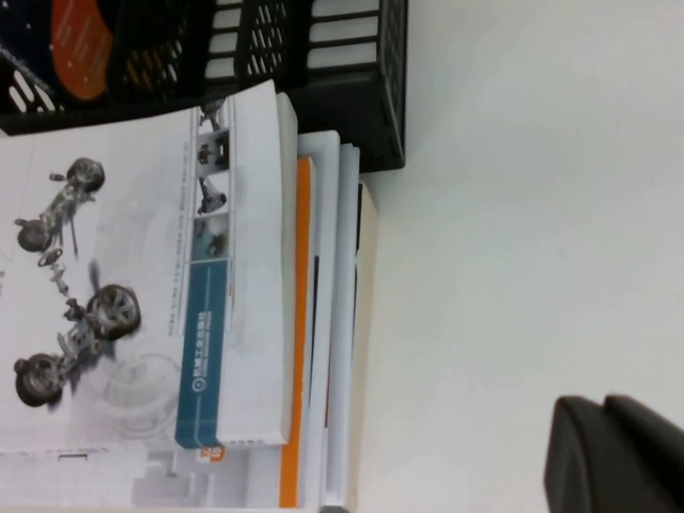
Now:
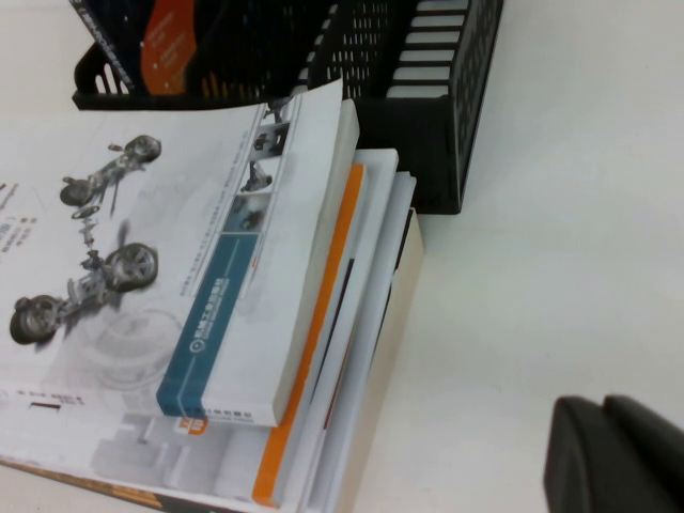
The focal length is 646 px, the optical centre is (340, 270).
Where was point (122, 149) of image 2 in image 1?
[64, 178]
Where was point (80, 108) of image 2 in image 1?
[7, 133]
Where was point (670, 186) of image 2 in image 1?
[595, 109]
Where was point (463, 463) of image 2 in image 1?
[444, 413]
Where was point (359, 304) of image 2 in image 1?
[332, 299]
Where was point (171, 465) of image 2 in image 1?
[203, 492]
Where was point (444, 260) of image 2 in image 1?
[397, 219]
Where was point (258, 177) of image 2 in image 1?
[211, 196]
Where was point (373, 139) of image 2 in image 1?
[310, 122]
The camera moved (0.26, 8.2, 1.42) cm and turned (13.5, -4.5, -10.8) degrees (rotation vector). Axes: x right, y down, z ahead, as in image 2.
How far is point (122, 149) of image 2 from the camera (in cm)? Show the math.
Same point in image 1: (64, 178)
Lens distortion: small
Without the rotation = (64, 178) rotated by (-13.5, 4.5, 10.8) degrees = (132, 287)
Shift in y = 287 − 149 = 138 px
Pixels from centre = 287 − 270 = 17 px
Depth = (focal length × move down − pixels from centre × move ahead) ÷ shift = (646 × 8.2 − 17 × 1.42) ÷ 138 = (5297.2 − 24.14) ÷ 138 = 5273.06 ÷ 138 = 38.2 cm
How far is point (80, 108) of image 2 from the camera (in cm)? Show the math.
Same point in image 1: (7, 133)
Lens distortion: small
Without the rotation = (7, 133) rotated by (-13.5, 4.5, 10.8) degrees = (93, 237)
Shift in y = 237 − 108 = 129 px
Pixels from centre = 237 − 270 = -33 px
Depth = (focal length × move down − pixels from centre × move ahead) ÷ shift = (646 × 8.2 − (-33) × 1.42) ÷ 129 = (5297.2 − (-46.86)) ÷ 129 = 5344.06 ÷ 129 = 41.4 cm
